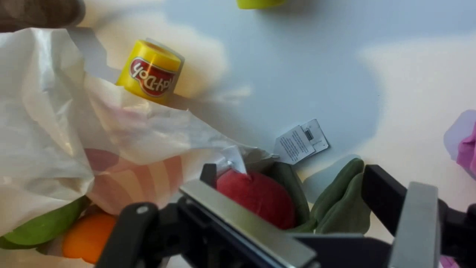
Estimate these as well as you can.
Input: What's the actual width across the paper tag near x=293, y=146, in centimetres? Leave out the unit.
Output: 3.2
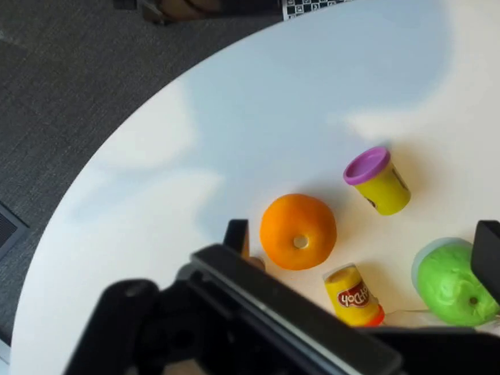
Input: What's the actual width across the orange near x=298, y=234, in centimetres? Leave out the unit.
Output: 7.4
